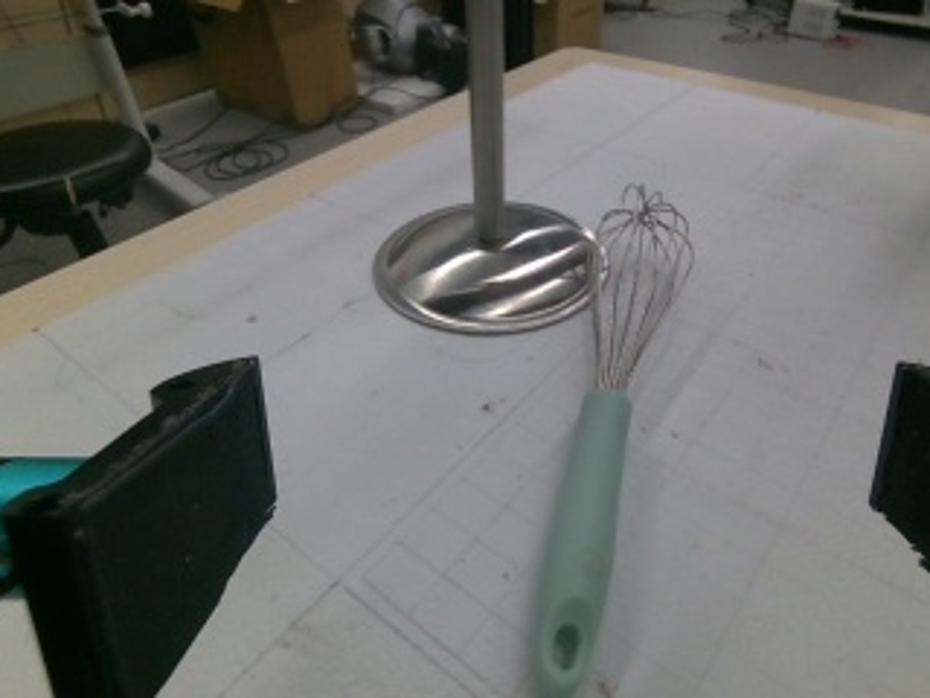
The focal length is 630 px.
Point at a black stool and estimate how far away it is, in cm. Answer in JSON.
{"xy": [27, 178], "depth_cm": 94.4}
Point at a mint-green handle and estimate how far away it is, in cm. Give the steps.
Pixel: (588, 504)
Edge pixels: (551, 539), (611, 548)
Apparent size = sqrt((611 - 551)**2 + (548 - 539)**2) = 61 px
Real size ~ 2.2 cm
Depth = focal length * real size / apparent size = 630 * 2.2 / 61 = 22.7 cm
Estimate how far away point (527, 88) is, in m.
0.65
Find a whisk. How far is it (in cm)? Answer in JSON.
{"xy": [643, 228], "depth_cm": 43.4}
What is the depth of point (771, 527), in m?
0.25
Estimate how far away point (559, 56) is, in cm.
74.5
